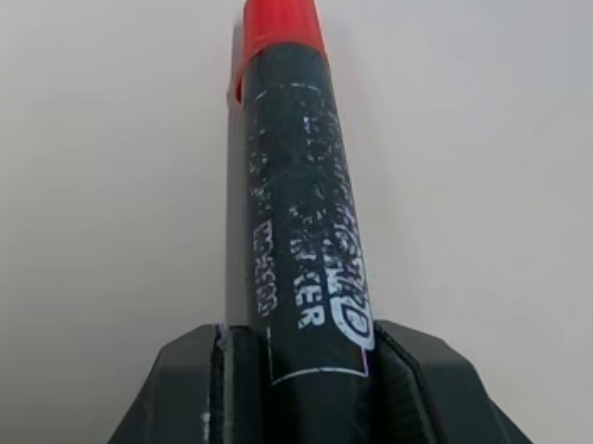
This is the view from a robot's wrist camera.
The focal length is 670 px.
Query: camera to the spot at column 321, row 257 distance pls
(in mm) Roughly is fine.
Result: Looks like 93 millimetres.
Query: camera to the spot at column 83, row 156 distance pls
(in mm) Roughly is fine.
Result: Looks like 125 millimetres.
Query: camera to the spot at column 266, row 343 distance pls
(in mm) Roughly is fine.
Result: Looks like 85 millimetres.
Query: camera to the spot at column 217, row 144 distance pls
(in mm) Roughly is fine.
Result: Looks like 134 millimetres.
